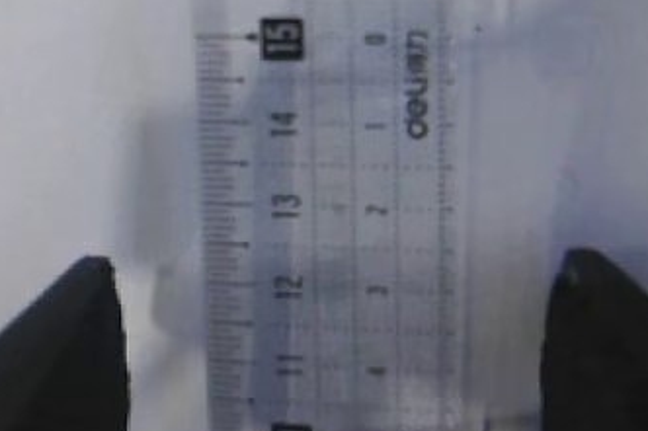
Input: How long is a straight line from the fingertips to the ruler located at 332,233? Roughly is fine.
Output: 1 cm
